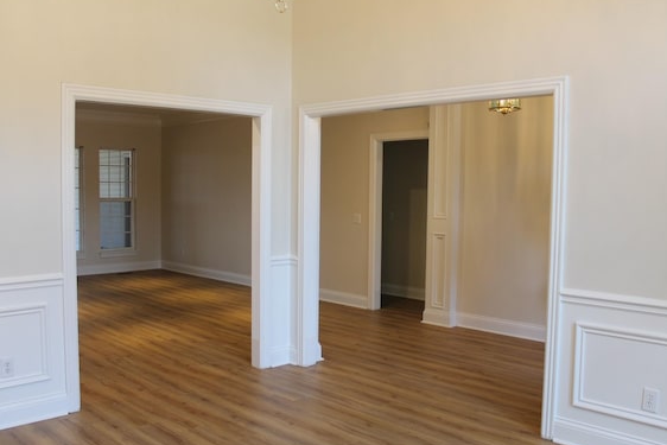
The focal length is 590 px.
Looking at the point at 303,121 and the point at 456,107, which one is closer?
the point at 303,121

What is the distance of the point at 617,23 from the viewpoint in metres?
3.23

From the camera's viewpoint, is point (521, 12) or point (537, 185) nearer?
point (521, 12)

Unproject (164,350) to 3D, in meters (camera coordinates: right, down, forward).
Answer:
(-1.56, 1.18, 5.51)

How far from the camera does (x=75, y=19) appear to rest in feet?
12.7

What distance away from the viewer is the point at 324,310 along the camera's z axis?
729 cm

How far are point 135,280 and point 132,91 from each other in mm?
6118

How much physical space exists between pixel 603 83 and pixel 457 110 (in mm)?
2957

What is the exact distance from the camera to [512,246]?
5.95m

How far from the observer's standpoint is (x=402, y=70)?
13.8 feet

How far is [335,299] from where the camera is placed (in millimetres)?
7811

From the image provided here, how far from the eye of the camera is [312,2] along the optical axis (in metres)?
4.86

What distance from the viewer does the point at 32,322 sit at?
3.80 meters

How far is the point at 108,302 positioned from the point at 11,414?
4183 millimetres

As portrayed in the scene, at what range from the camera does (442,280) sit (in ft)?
21.1

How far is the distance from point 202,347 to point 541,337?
3293 millimetres

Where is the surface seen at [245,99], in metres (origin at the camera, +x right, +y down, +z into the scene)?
(-0.71, -0.99, 4.75)

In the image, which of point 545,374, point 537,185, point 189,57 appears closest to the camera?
point 545,374

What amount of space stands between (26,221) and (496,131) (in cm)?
434

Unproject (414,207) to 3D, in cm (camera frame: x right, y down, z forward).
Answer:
(115, -22, 835)

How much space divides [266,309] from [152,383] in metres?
1.05

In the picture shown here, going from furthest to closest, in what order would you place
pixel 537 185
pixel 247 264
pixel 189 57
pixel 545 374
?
pixel 247 264 > pixel 537 185 > pixel 189 57 > pixel 545 374

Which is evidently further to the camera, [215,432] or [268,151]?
[268,151]
